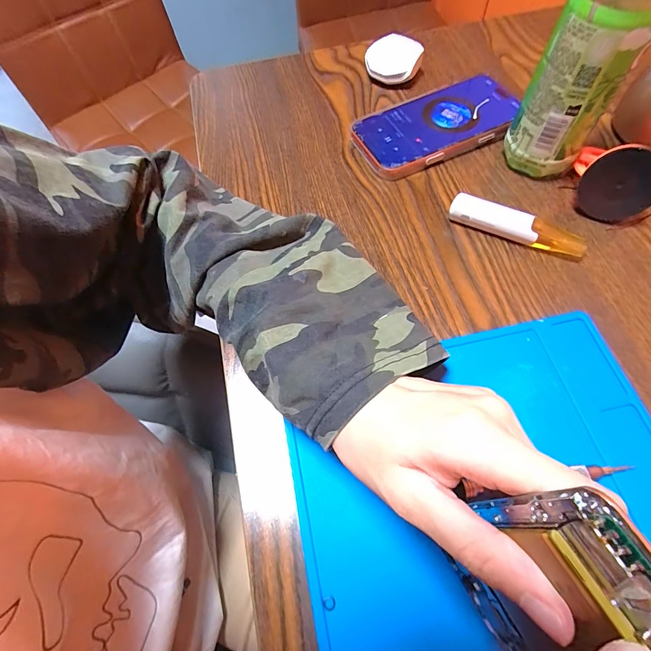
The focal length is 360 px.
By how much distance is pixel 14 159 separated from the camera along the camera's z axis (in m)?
0.184

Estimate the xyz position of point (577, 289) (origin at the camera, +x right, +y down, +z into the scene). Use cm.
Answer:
(19.3, -2.7, 27.7)

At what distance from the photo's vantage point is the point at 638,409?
0.233 meters

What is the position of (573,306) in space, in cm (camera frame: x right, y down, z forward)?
(18.4, -1.4, 26.9)

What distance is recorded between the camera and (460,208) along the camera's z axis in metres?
0.298

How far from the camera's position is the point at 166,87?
99.5cm

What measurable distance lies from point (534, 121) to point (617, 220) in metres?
0.107

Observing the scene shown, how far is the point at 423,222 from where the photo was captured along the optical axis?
311 mm

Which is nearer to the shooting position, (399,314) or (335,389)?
(335,389)

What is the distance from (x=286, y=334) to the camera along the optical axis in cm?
19.2

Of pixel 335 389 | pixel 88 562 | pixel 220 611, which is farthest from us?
pixel 220 611

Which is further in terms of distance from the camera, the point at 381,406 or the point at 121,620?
the point at 121,620

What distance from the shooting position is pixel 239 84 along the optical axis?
40.7cm

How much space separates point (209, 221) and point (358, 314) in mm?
121

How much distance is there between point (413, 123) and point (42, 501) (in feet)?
1.355

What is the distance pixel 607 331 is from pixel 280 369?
23.9 cm

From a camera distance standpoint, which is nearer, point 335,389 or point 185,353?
point 335,389

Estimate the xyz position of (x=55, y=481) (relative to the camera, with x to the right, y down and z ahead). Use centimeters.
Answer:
(-14.6, 8.4, 19.5)

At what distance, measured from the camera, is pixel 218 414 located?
0.481 metres

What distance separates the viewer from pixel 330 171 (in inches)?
13.60

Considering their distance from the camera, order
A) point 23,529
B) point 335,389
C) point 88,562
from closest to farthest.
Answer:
point 335,389 → point 23,529 → point 88,562

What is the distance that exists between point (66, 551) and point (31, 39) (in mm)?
1080

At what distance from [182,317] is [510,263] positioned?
0.846ft
